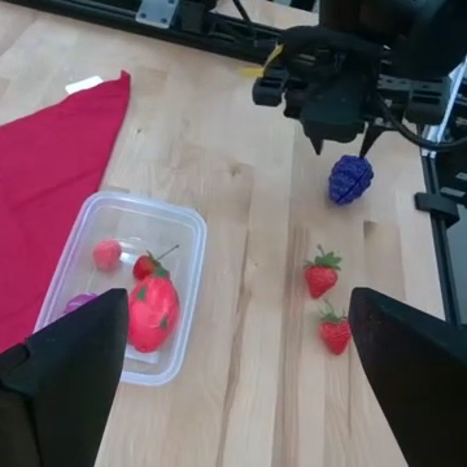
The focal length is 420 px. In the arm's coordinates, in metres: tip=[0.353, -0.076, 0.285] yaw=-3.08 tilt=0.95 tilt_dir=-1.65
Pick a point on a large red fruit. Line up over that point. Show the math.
Large red fruit: at (153, 297)
Where the gripper would land: (152, 449)
Gap right in the image ≈ -0.010 m
Gap up in the image ≈ 0.114 m
Image right, in the arm's axes = (cos(yaw), sin(yaw)) = (cos(-3.08), sin(-3.08)) = (-0.998, -0.062)
Image up, in the arm's axes = (-sin(yaw), cos(yaw)) = (0.062, -0.998)
Move = gap right × image right + gap up × image up = -0.010 × (-0.998, -0.062) + 0.114 × (0.062, -0.998) = (0.017, -0.113) m
Target = tip + move = (0.353, -0.076) + (0.017, -0.113) = (0.370, -0.189) m
Distance to move = √(0.017² + (-0.113)²) = 0.114 m
Lined up to begin with (within 0.02 m)? 0.114 ≥ 0.02, so no
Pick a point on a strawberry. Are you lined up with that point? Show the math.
Strawberry: at (321, 267)
Where the gripper would land: (152, 449)
Gap right in the image ≈ 0.162 m
Gap up in the image ≈ 0.169 m
Image right, in the arm's axes = (cos(yaw), sin(yaw)) = (cos(-3.08), sin(-3.08)) = (-0.998, -0.062)
Image up, in the arm's axes = (-sin(yaw), cos(yaw)) = (0.062, -0.998)
Move = gap right × image right + gap up × image up = 0.162 × (-0.998, -0.062) + 0.169 × (0.062, -0.998) = (-0.151, -0.179) m
Target = tip + move = (0.353, -0.076) + (-0.151, -0.179) = (0.202, -0.255) m
Distance to move = √((-0.151)² + (-0.179)²) = 0.234 m
Lined up (within 0.02 m)? 0.234 ≥ 0.02, so no
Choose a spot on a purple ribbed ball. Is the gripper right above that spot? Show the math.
Purple ribbed ball: at (352, 173)
Where the gripper would land: (152, 449)
Gap right in the image ≈ 0.211 m
Gap up in the image ≈ 0.291 m
Image right, in the arm's axes = (cos(yaw), sin(yaw)) = (cos(-3.08), sin(-3.08)) = (-0.998, -0.062)
Image up, in the arm's axes = (-sin(yaw), cos(yaw)) = (0.062, -0.998)
Move = gap right × image right + gap up × image up = 0.211 × (-0.998, -0.062) + 0.291 × (0.062, -0.998) = (-0.193, -0.303) m
Target = tip + move = (0.353, -0.076) + (-0.193, -0.303) = (0.160, -0.379) m
Distance to move = √((-0.193)² + (-0.303)²) = 0.359 m
Lined up (within 0.02 m)? 0.359 ≥ 0.02, so no
